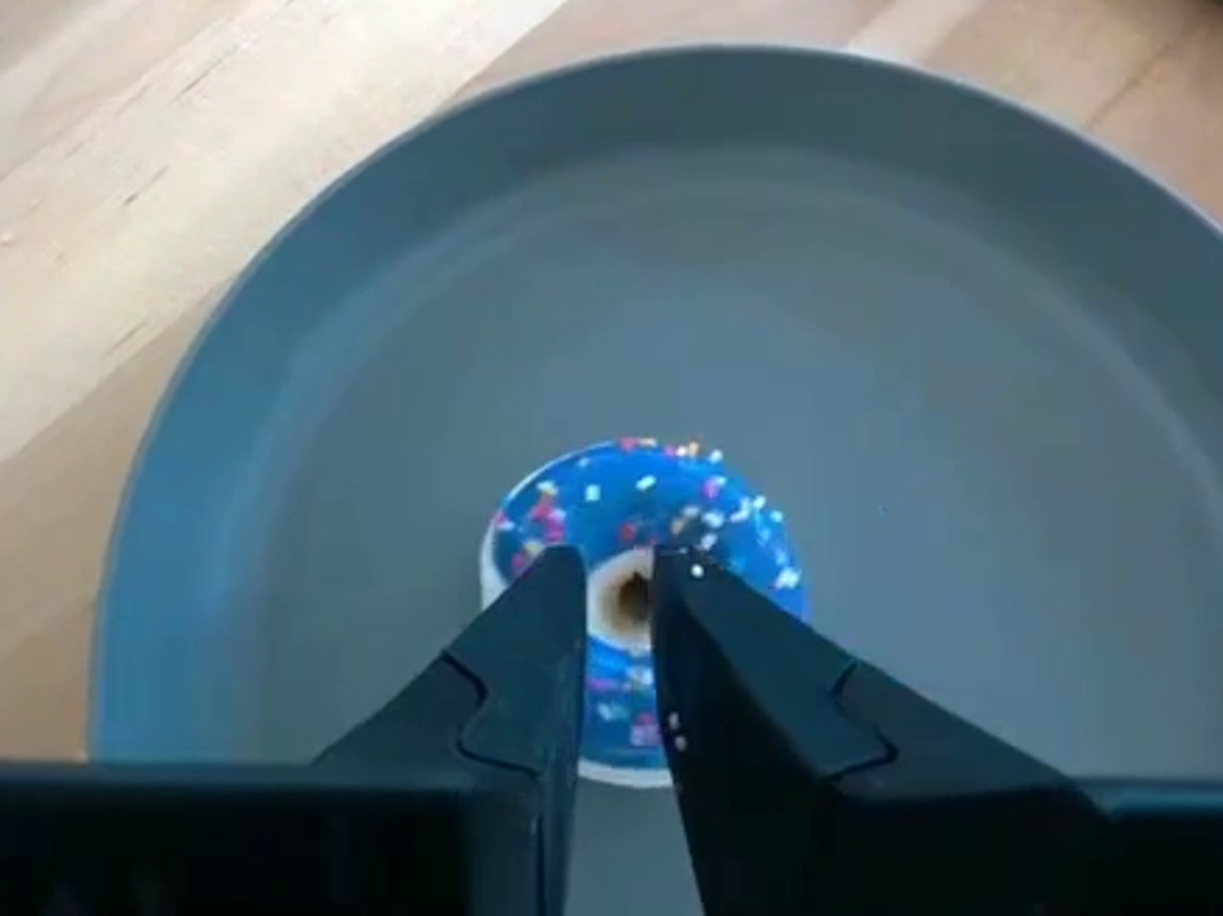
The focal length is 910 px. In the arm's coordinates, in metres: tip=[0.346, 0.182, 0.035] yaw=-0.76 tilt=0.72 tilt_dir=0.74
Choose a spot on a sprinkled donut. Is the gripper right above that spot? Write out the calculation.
Sprinkled donut: at (640, 492)
Where the gripper would land: (560, 633)
Error right in the picture ≈ 0.010 m
Error up in the picture ≈ 0.016 m
Picture right, in the arm's axes = (cos(yaw), sin(yaw)) = (cos(-0.76), sin(-0.76)) = (0.725, -0.689)
Picture up, in the arm's axes = (-sin(yaw), cos(yaw)) = (0.689, 0.725)
Move = error right × picture right + error up × picture up = 0.010 × (0.725, -0.689) + 0.016 × (0.689, 0.725) = (0.018, 0.005) m
Goal = tip + move = (0.346, 0.182) + (0.018, 0.005) = (0.364, 0.187) m
Distance to move = √(0.018² + 0.005²) = 0.019 m
Lined up (within 0.02 m)? 0.019 < 0.02, so yes
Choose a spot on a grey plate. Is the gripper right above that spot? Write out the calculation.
Grey plate: at (783, 255)
Where the gripper would land: (560, 633)
Error right in the picture ≈ 0.042 m
Error up in the picture ≈ 0.066 m
Picture right, in the arm's axes = (cos(yaw), sin(yaw)) = (cos(-0.76), sin(-0.76)) = (0.725, -0.689)
Picture up, in the arm's axes = (-sin(yaw), cos(yaw)) = (0.689, 0.725)
Move = error right × picture right + error up × picture up = 0.042 × (0.725, -0.689) + 0.066 × (0.689, 0.725) = (0.076, 0.019) m
Goal = tip + move = (0.346, 0.182) + (0.076, 0.019) = (0.422, 0.201) m
Distance to move = √(0.076² + 0.019²) = 0.078 m
Lined up (within 0.02 m)? 0.078 ≥ 0.02, so no
